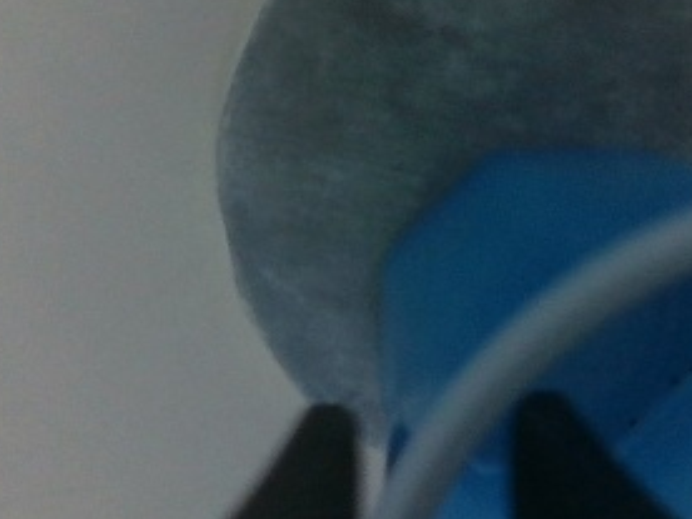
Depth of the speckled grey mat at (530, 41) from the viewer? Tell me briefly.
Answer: About 14.1 cm.
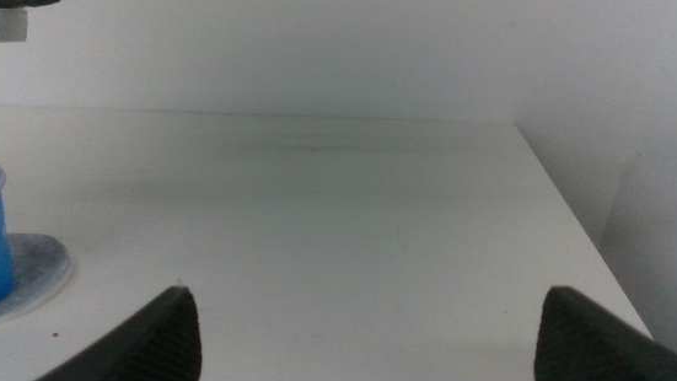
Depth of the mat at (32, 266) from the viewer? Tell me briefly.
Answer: About 37.5 cm.
